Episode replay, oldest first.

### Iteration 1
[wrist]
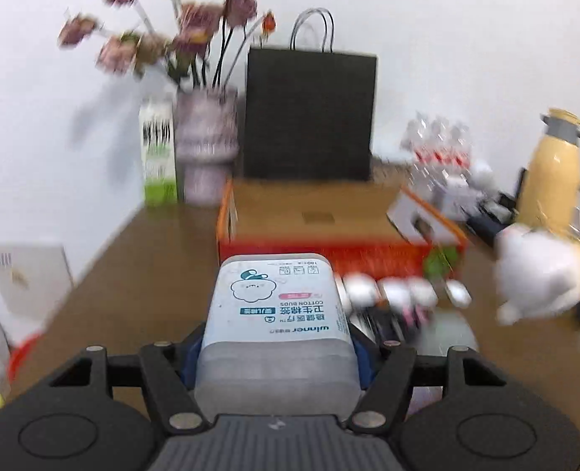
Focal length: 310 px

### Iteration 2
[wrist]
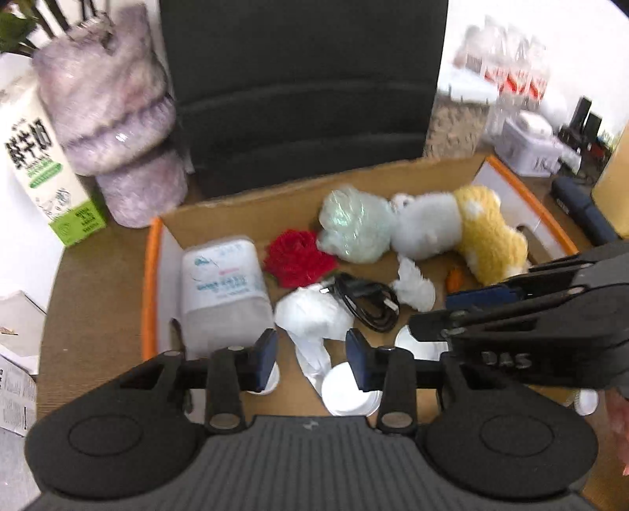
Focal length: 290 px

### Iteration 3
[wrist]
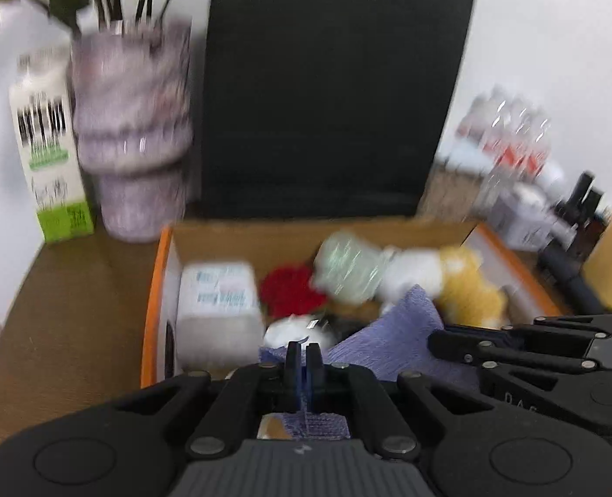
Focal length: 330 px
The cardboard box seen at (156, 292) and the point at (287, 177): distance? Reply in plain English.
The estimated distance from the point at (287, 177) to the cardboard box seen at (156, 292) is 19.1 cm.

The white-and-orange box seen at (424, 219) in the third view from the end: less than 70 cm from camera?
yes

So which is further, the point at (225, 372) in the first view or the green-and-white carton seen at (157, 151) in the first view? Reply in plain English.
Of the point at (225, 372) in the first view and the green-and-white carton seen at (157, 151) in the first view, the one with the larger depth is the green-and-white carton seen at (157, 151) in the first view.

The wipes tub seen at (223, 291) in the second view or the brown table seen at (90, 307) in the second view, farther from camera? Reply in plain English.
Of the wipes tub seen at (223, 291) in the second view and the brown table seen at (90, 307) in the second view, the one with the larger depth is the brown table.

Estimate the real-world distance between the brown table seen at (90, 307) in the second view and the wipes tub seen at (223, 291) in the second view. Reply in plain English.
The actual distance between the brown table seen at (90, 307) in the second view and the wipes tub seen at (223, 291) in the second view is close to 17.6 cm.

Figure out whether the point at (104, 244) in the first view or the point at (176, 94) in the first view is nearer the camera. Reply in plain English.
Weighing the point at (176, 94) in the first view against the point at (104, 244) in the first view for camera distance, the nearer is the point at (176, 94) in the first view.

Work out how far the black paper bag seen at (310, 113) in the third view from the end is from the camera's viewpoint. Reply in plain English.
The depth of the black paper bag seen at (310, 113) in the third view from the end is 57.7 cm.

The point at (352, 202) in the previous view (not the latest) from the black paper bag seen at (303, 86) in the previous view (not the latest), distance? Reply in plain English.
Measured in 3D, the distance from the point at (352, 202) in the previous view (not the latest) to the black paper bag seen at (303, 86) in the previous view (not the latest) is 12.0 cm.

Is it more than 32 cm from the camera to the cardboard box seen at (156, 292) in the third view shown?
no

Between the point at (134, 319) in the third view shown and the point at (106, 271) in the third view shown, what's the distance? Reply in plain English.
The point at (134, 319) in the third view shown and the point at (106, 271) in the third view shown are 8.0 cm apart.

